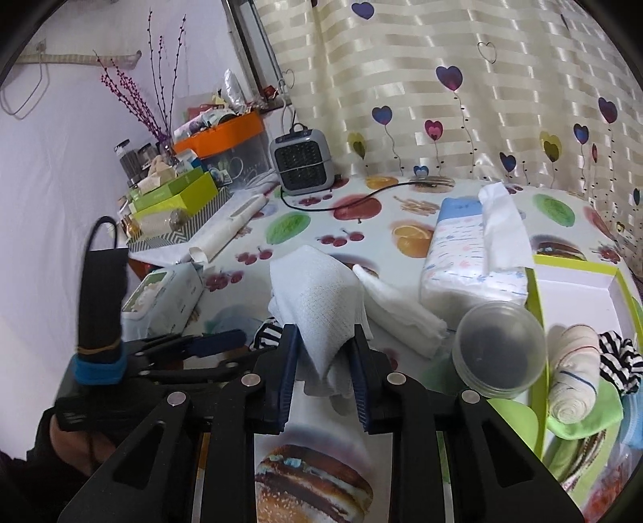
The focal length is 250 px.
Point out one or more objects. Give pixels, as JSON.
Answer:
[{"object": "clear plastic cup", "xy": [500, 352]}, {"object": "rolled bandage", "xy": [573, 380]}]

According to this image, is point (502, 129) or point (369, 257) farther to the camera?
point (502, 129)

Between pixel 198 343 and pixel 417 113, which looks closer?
pixel 198 343

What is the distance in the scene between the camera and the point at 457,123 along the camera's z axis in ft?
1.43

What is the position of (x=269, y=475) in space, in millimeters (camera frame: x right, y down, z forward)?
(-39, 161, 141)

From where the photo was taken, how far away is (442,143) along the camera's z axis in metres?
0.47

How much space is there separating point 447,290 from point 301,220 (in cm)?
30.8

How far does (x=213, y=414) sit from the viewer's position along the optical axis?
6.0cm

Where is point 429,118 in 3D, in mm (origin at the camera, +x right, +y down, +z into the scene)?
(248, -342, 443)

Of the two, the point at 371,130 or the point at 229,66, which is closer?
the point at 371,130

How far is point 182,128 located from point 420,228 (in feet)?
2.42

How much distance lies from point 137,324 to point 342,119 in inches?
23.42

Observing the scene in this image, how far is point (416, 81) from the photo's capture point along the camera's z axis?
40.0 cm

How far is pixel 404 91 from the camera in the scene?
0.42 metres

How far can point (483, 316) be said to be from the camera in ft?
0.45

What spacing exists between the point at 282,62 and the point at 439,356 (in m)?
0.63

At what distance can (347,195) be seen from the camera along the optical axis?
45.9 centimetres

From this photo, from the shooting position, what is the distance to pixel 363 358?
0.307 feet
